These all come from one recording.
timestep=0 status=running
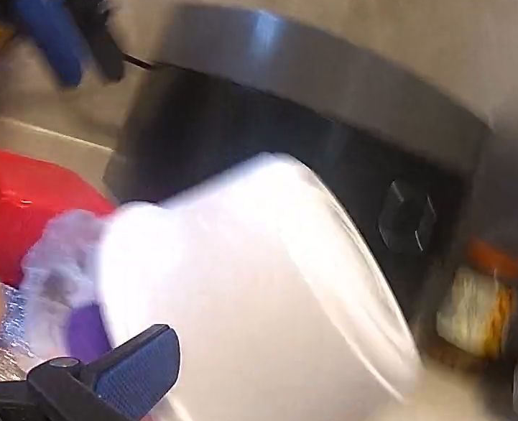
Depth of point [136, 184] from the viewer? about 43.1 centimeters
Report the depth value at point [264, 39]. about 34.8 centimeters
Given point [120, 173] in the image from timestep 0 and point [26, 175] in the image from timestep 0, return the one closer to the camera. point [26, 175] in the image from timestep 0
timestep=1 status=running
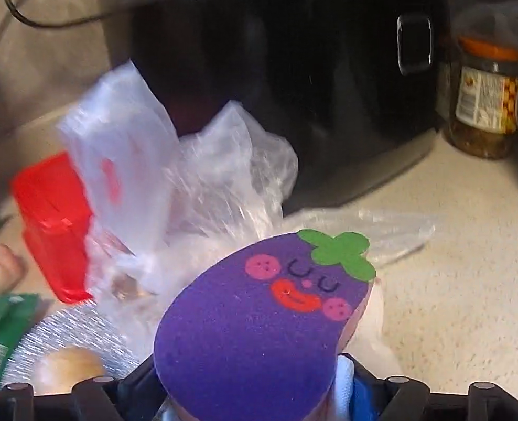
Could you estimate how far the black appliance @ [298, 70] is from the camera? about 22.6 centimeters
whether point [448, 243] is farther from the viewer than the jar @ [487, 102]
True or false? false
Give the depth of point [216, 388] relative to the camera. about 9.7 centimeters
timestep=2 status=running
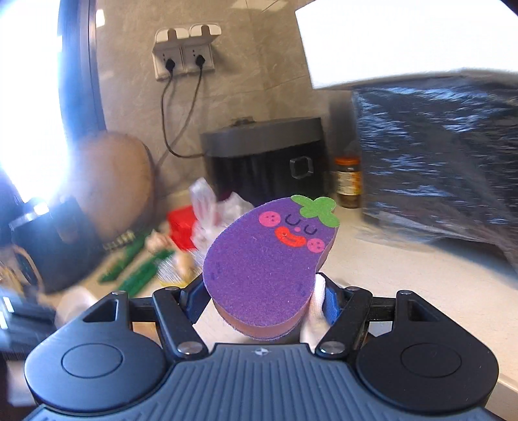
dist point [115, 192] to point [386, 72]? about 65.2 centimeters
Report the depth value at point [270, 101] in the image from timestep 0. about 34.1 centimeters
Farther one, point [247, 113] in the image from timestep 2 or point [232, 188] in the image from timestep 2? point [247, 113] in the image from timestep 2
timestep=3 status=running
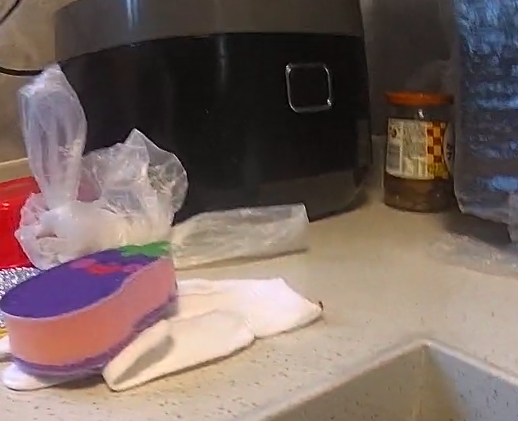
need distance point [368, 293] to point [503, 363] about 11.0 centimeters
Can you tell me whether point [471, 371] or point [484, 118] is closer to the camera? point [471, 371]
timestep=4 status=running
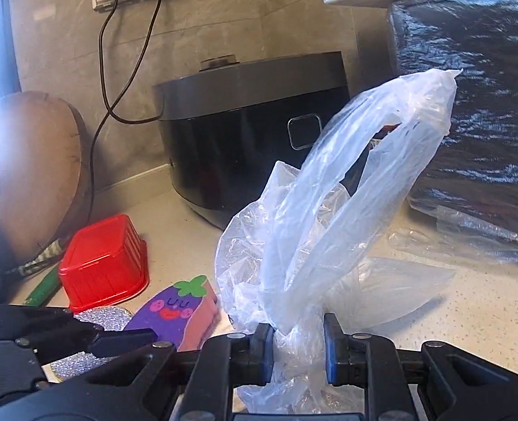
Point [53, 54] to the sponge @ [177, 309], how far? about 62.0 centimeters
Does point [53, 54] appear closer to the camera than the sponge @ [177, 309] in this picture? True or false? false
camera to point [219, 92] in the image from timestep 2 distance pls about 72.7 centimeters
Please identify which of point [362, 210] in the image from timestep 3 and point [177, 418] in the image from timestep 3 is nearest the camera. point [177, 418] in the image from timestep 3
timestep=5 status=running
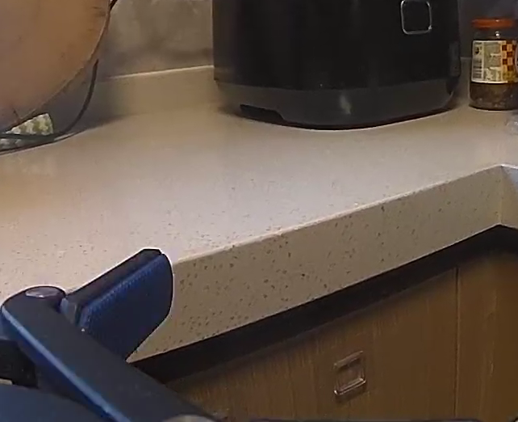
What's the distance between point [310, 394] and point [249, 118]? about 43.8 centimeters
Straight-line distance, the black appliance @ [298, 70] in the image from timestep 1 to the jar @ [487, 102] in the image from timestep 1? about 21.1 centimeters
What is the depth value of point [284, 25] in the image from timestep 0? about 34.3 centimeters
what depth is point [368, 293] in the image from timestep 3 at about 34.2 centimeters
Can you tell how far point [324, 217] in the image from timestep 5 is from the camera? about 37.9 centimeters
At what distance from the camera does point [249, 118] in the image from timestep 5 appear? about 78.0 centimeters
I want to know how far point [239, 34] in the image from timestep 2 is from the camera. about 68.9 centimeters
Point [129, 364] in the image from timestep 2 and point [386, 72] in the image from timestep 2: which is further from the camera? point [386, 72] in the image from timestep 2
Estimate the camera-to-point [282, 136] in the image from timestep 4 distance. about 39.7 centimeters
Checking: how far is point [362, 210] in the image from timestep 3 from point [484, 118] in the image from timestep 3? about 18.3 centimeters
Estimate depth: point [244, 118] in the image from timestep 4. about 38.3 centimeters
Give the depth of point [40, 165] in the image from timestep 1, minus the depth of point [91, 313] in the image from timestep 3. 7.0 centimeters
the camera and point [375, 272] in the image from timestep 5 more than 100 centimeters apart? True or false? false
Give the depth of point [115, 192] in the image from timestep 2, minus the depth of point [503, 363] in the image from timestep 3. 30.8 centimeters
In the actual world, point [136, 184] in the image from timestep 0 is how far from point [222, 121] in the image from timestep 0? about 11.3 centimeters
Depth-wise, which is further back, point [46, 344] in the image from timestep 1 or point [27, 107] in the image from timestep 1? point [27, 107] in the image from timestep 1
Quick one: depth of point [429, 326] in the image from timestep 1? about 19.2 centimeters
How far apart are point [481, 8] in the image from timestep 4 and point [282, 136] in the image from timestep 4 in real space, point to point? about 26.6 centimeters
